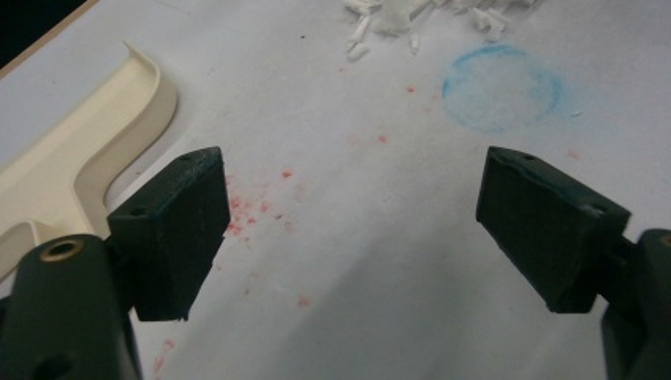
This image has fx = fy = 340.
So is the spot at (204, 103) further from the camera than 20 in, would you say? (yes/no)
no
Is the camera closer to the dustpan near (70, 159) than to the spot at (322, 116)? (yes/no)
no
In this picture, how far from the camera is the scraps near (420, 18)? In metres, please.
0.18 m
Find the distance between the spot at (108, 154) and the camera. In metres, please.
0.18 m
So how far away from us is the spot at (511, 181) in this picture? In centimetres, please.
8 cm
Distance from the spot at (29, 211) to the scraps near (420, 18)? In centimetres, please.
25 cm
